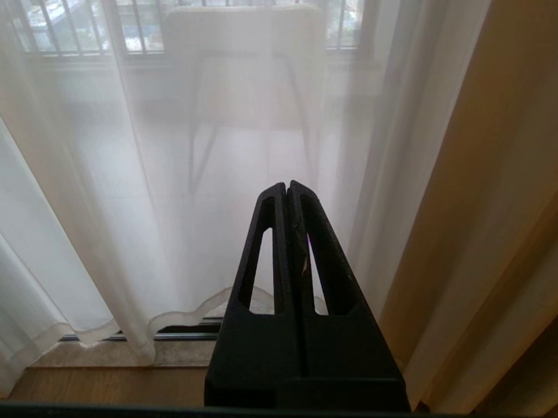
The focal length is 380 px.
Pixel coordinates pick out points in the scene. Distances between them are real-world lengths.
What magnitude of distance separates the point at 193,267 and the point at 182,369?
0.35 meters

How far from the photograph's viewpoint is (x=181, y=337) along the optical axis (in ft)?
3.69

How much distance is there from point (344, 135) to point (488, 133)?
0.23 m

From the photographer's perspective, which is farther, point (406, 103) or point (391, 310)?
point (391, 310)

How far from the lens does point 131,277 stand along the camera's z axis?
2.847 ft

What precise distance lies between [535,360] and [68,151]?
937 mm

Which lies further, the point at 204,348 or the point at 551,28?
the point at 204,348

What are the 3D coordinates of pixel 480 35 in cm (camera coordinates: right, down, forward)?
(23.9, -20.7, 45.7)

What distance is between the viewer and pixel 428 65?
0.48 m

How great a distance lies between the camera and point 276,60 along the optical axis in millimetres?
584

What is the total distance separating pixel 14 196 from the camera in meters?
0.70

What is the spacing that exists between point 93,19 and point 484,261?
71.8 cm

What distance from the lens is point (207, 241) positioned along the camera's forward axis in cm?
88.5

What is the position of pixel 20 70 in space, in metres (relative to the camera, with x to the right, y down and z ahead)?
(-0.358, -0.192, 0.495)

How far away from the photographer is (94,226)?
2.276 feet

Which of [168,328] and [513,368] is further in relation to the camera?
[168,328]

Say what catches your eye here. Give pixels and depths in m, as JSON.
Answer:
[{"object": "chair", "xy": [246, 69], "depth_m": 0.591}]

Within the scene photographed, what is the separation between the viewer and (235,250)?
3.000ft
